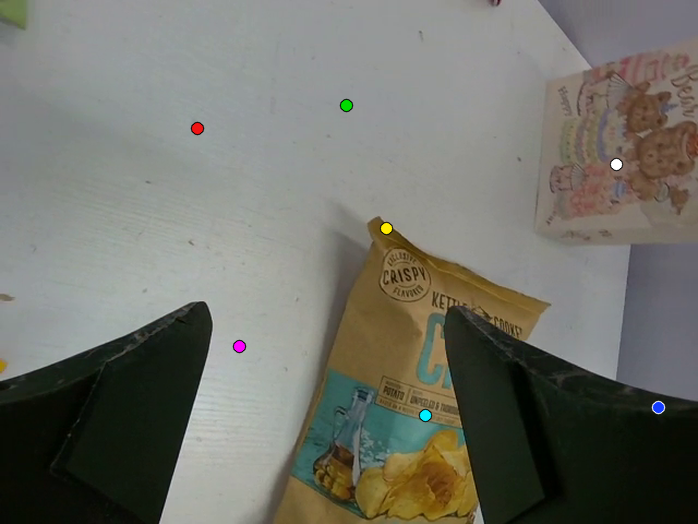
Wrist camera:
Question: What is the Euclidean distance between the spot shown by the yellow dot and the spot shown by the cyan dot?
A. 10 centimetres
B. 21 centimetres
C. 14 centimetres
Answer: C

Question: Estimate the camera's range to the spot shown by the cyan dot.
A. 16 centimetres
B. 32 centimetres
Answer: B

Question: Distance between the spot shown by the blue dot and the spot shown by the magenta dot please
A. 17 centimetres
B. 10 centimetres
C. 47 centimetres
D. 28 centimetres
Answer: D

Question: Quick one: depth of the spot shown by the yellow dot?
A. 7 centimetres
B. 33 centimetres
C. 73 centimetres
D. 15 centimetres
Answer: B

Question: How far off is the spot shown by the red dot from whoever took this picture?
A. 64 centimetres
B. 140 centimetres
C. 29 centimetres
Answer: C

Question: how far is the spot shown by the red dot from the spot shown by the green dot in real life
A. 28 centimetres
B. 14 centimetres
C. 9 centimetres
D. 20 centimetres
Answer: B

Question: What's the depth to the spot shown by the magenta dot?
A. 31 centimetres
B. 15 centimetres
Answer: A

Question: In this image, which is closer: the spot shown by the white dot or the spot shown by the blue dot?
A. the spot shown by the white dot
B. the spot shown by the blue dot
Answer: B

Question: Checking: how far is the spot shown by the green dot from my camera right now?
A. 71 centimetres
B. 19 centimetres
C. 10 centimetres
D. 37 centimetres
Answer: D

